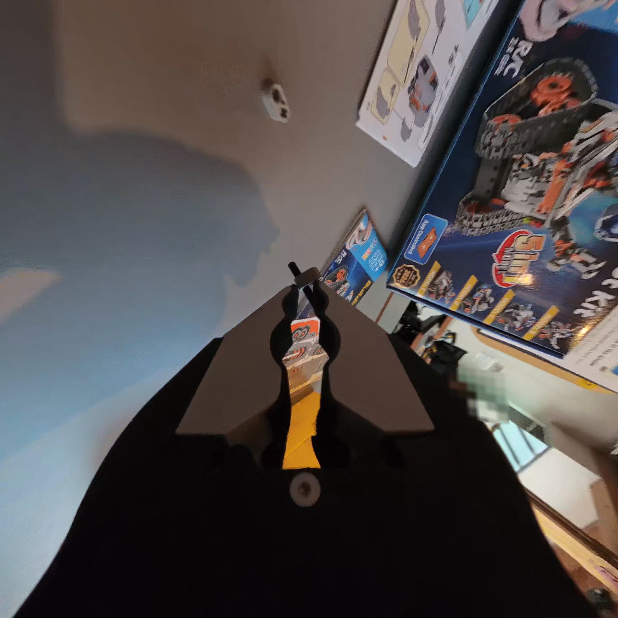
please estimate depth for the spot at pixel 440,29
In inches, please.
7.2 in
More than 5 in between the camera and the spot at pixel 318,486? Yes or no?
no
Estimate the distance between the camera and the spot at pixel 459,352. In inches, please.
96.7 in
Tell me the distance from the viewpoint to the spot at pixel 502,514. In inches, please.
2.0 in
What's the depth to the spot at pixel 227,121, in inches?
4.6 in
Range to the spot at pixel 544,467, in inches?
124.3 in
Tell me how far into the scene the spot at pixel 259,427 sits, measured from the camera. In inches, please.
2.7 in
